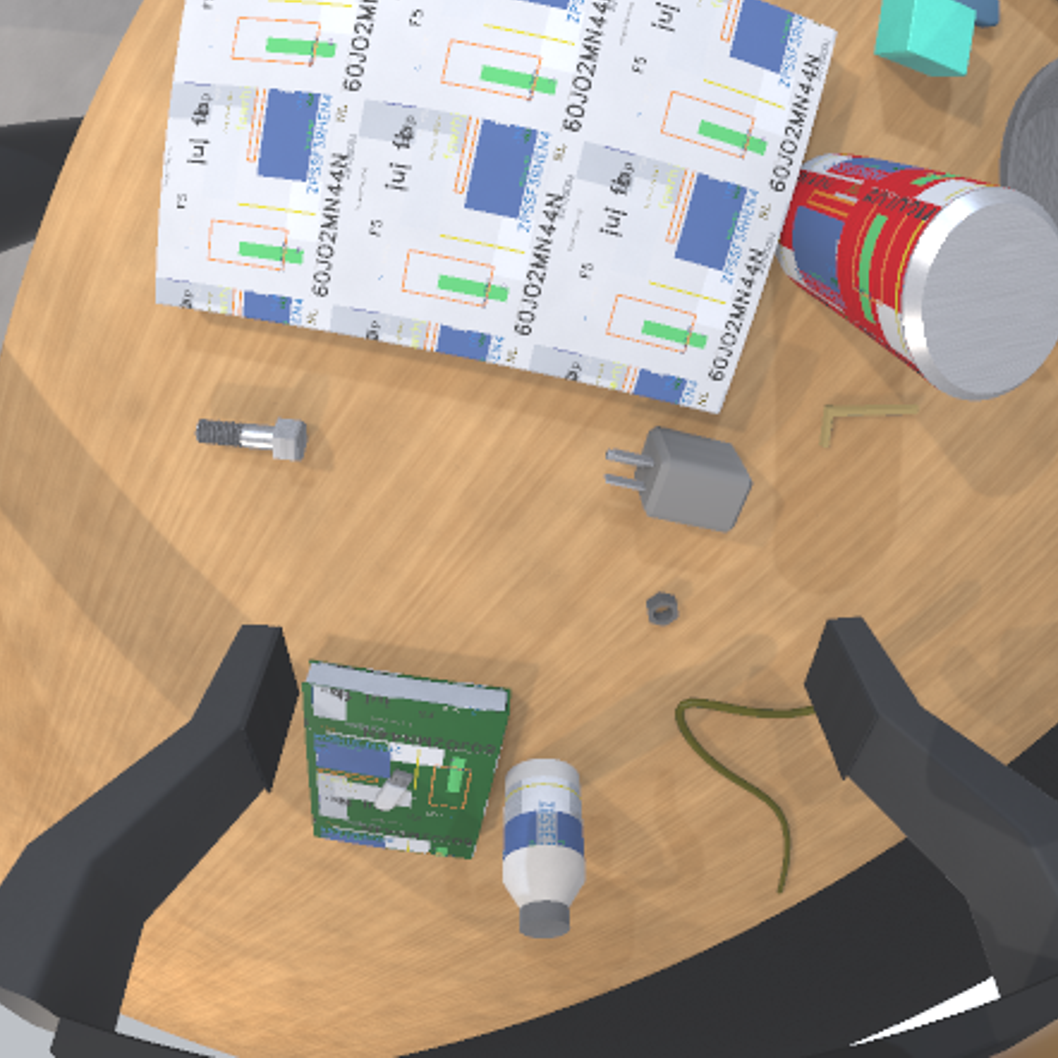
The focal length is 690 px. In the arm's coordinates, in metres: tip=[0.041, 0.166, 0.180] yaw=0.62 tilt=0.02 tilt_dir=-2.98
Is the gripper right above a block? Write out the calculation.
Block: pixel (925, 32)
Going straight down, the gripper lands at: (538, 353)
Offset right in the image ≈ 0.151 m
Offset up in the image ≈ 0.146 m
Image right, in the arm's axes = (cos(yaw), sin(yaw)) = (cos(0.62), sin(0.62)) = (0.814, 0.581)
Image up, in the arm's axes = (-sin(yaw), cos(yaw)) = (-0.581, 0.814)
Move = offset right × image right + offset up × image up = 0.151 × (0.814, 0.581) + 0.146 × (-0.581, 0.814) = (0.038, 0.207) m
Target = tip + move = (0.041, 0.166) + (0.038, 0.207) = (0.079, 0.373) m
Distance to move = √(0.038² + 0.207²) = 0.210 m
Lined up (within 0.02 m)? 0.210 ≥ 0.02, so no
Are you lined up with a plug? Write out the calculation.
Plug: pixel (685, 479)
Going straight down, the gripper lands at: (538, 353)
Offset right in the image ≈ 0.063 m
Offset up in the image ≈ -0.050 m
Image right, in the arm's axes = (cos(yaw), sin(yaw)) = (cos(0.62), sin(0.62)) = (0.814, 0.581)
Image up, in the arm's axes = (-sin(yaw), cos(yaw)) = (-0.581, 0.814)
Move = offset right × image right + offset up × image up = 0.063 × (0.814, 0.581) + (-0.050) × (-0.581, 0.814) = (0.080, -0.004) m
Target = tip + move = (0.041, 0.166) + (0.080, -0.004) = (0.121, 0.162) m
Distance to move = √(0.080² + (-0.004)²) = 0.080 m
Lined up (within 0.02 m)? 0.080 ≥ 0.02, so no
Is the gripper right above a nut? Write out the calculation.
Nut: pixel (661, 616)
Going straight down, the gripper lands at: (538, 353)
Offset right in the image ≈ 0.072 m
Offset up in the image ≈ -0.154 m
Image right, in the arm's axes = (cos(yaw), sin(yaw)) = (cos(0.62), sin(0.62)) = (0.814, 0.581)
Image up, in the arm's axes = (-sin(yaw), cos(yaw)) = (-0.581, 0.814)
Move = offset right × image right + offset up × image up = 0.072 × (0.814, 0.581) + (-0.154) × (-0.581, 0.814) = (0.148, -0.084) m
Target = tip + move = (0.041, 0.166) + (0.148, -0.084) = (0.189, 0.082) m
Distance to move = √(0.148² + (-0.084)²) = 0.170 m
Lined up (within 0.02 m)? 0.170 ≥ 0.02, so no
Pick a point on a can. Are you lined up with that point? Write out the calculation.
Can: pixel (929, 269)
Going straight down, the gripper lands at: (538, 353)
Offset right in the image ≈ 0.104 m
Offset up in the image ≈ 0.062 m
Image right, in the arm's axes = (cos(yaw), sin(yaw)) = (cos(0.62), sin(0.62)) = (0.814, 0.581)
Image up, in the arm's axes = (-sin(yaw), cos(yaw)) = (-0.581, 0.814)
Move = offset right × image right + offset up × image up = 0.104 × (0.814, 0.581) + 0.062 × (-0.581, 0.814) = (0.049, 0.111) m
Target = tip + move = (0.041, 0.166) + (0.049, 0.111) = (0.090, 0.277) m
Distance to move = √(0.049² + 0.111²) = 0.121 m
Lined up (within 0.02 m)? 0.121 ≥ 0.02, so no
